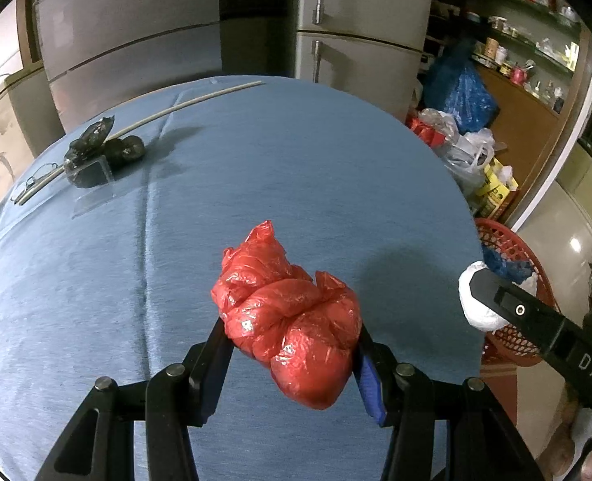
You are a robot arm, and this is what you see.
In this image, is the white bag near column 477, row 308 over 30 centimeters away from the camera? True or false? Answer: False.
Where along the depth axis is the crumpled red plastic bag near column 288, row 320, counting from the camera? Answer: 9.0 centimeters.
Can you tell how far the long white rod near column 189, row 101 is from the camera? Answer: 41.7 centimeters.
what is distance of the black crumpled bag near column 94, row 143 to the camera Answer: 23.7 centimeters.
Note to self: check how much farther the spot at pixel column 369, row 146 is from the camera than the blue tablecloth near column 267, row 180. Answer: 6.2 centimeters.
